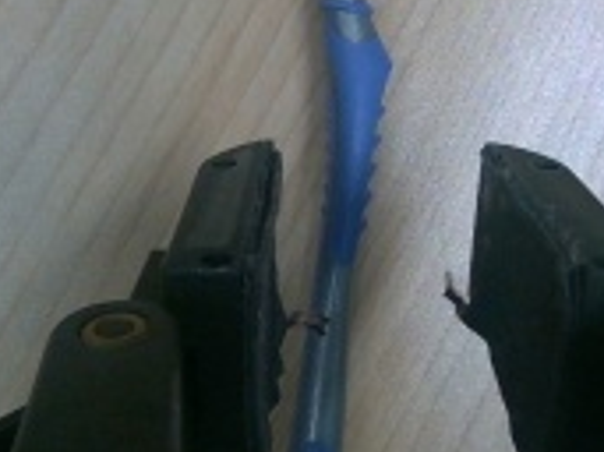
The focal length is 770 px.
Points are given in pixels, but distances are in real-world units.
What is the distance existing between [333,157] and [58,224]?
0.050 metres

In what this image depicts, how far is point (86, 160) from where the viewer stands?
0.135m

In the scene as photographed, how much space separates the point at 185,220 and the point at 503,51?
0.251ft

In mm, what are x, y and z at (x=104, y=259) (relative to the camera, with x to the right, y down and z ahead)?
(-35, 6, 137)

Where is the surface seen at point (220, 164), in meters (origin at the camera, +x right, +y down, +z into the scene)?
(-0.011, -0.008, 0.099)

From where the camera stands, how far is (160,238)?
137 mm

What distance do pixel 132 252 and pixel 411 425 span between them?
0.059 metres

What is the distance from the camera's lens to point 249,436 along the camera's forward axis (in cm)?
8.1

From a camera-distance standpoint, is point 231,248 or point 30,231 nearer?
point 231,248

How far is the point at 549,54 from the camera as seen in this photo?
0.136 meters

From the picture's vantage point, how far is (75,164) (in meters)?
0.135

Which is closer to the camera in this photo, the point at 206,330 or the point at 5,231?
the point at 206,330

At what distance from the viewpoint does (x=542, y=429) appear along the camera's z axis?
8.2 centimetres

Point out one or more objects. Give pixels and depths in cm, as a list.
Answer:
- toothbrush (347, 139): 13.0 cm

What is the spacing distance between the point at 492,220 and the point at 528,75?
49 millimetres

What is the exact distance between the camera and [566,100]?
0.450 feet

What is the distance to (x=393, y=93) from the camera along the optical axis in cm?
13.6
